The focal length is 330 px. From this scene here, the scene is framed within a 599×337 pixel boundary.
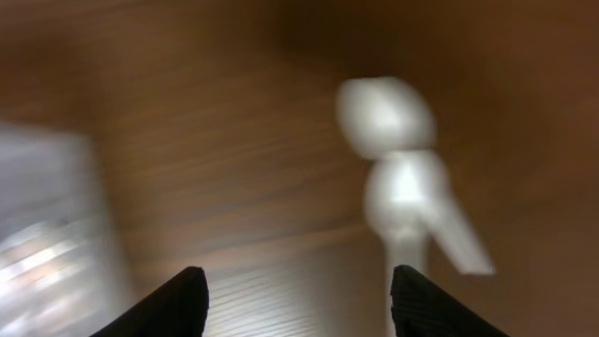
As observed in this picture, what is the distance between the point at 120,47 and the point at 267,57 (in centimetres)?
9.8

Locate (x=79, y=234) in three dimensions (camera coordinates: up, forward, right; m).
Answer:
(-0.046, 0.225, -0.153)

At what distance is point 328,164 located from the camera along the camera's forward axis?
235mm

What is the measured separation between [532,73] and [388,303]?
198 millimetres

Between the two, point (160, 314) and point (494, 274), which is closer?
point (160, 314)

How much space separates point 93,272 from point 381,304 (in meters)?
0.209

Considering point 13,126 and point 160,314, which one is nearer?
point 160,314

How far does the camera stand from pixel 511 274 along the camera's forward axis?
25.1 centimetres

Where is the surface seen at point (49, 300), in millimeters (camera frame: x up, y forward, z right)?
(-93, 226, -176)

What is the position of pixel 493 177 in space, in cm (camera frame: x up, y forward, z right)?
(-0.7, 24.4, 14.3)

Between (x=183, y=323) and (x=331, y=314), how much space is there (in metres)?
0.186

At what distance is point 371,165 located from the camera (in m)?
0.237

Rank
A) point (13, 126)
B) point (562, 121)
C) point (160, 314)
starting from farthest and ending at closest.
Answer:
point (562, 121), point (13, 126), point (160, 314)

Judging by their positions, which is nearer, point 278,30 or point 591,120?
point 278,30

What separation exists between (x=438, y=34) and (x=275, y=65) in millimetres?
117

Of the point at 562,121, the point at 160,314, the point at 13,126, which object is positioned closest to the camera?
the point at 160,314

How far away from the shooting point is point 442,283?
24.7cm

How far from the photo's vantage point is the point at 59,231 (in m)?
0.223

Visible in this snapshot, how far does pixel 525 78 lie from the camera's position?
9.49 inches

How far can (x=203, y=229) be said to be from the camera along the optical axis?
23.1cm

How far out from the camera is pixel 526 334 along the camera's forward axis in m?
0.255

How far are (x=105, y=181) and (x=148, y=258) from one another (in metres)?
0.061

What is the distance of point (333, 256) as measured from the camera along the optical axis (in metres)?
0.240
